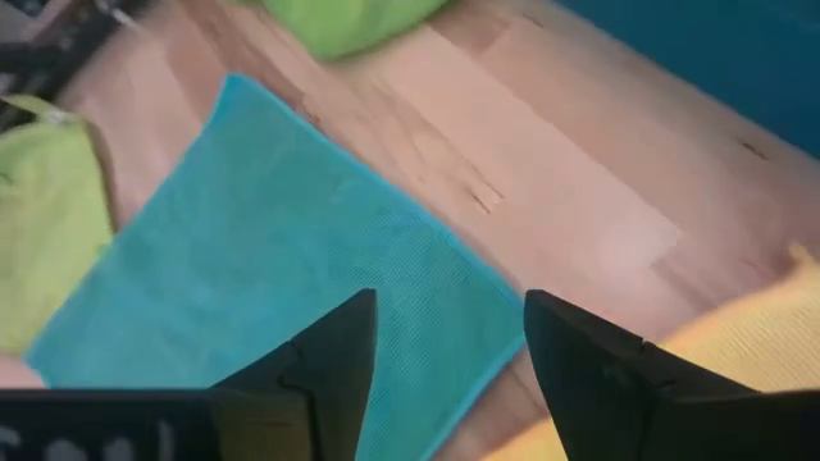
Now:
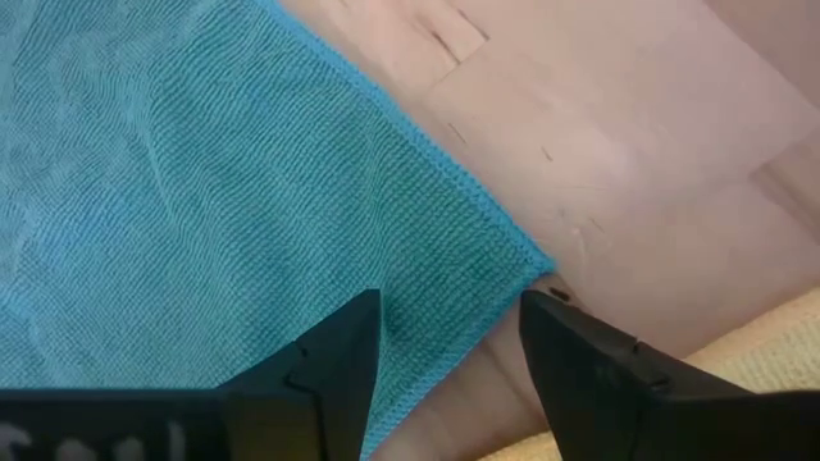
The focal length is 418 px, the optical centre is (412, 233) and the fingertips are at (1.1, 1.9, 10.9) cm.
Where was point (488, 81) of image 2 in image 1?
[505, 221]
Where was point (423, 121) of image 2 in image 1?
[470, 244]
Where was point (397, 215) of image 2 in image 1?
[458, 297]
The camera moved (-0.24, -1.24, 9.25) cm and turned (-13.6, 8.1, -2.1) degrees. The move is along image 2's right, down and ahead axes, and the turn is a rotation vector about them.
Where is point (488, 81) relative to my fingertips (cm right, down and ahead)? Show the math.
Same point in image 1: (505, 221)
Lens distortion: small
Corrected for the turn = (505, 221) rotated by (13.6, -8.1, 2.1) degrees = (449, 123)
Shift in y = 123 - 81 = 42 px
Pixels from centre = 123 - 233 = -110 px
Depth = (focal length · move down - pixels from centre · move ahead) / shift = (418 · (-1.24) - (-110) · 9.25) / 42 = (-518.32 - (-1017.5)) / 42 = 499.18 / 42 = 11.9 cm
Right of the camera = (x - centre x) · depth / focal length = (488 - 412) · 11.9 / 418 = 2.2 cm
Down from the camera = (y - centre y) · depth / focal length = (81 - 233) · 11.9 / 418 = -4.3 cm
From the fingertips = (right, down, depth) - fingertips = (2.2, -4.3, 11.9) - (1.1, 1.9, 10.9) = (1.1, -6.2, 1.0) cm
Is that point where the fingertips would close? no
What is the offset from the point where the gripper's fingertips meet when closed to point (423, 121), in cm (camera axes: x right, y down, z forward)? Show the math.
Same point in image 1: (470, 244)
Lens distortion: small
Corrected for the turn = (470, 244) rotated by (13.6, -8.1, 2.1) degrees = (412, 145)
Shift in y = 145 - 121 = 24 px
Pixels from centre = 145 - 233 = -88 px
Depth = (focal length · move down - pixels from centre · move ahead) / shift = (418 · (-1.24) - (-88) · 9.25) / 24 = (-518.32 - (-814)) / 24 = 295.68 / 24 = 12.3 cm
Right of the camera = (x - centre x) · depth / focal length = (423 - 412) · 12.3 / 418 = 0.3 cm
Down from the camera = (y - centre y) · depth / focal length = (121 - 233) · 12.3 / 418 = -3.3 cm
From the fingertips = (right, down, depth) - fingertips = (0.3, -3.3, 12.3) - (1.1, 1.9, 10.9) = (-0.8, -5.2, 1.4) cm
Is that point where the fingertips would close? no
